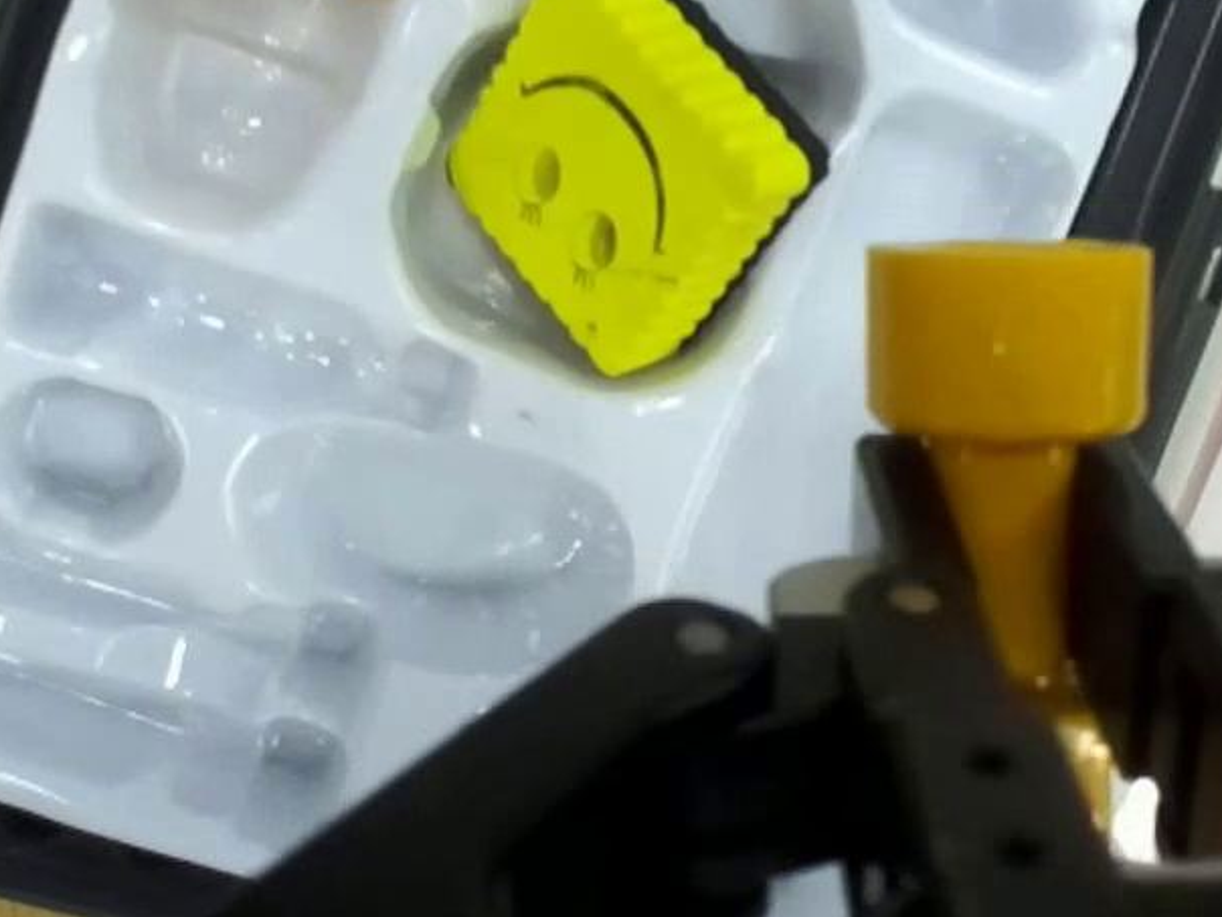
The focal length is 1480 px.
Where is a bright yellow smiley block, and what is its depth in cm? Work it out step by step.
Pixel: (640, 156)
Opposite edges: (514, 41), (734, 281)
Size in the image = √((734 − 514)² + (281 − 41)²) = 326 px
True size ≈ 5.1 cm
Depth = focal length × true size ÷ size in the image = 1480 × 5.1 ÷ 326 = 23.2 cm
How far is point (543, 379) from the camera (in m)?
0.249
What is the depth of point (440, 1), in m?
0.235
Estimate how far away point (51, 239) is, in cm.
22.6
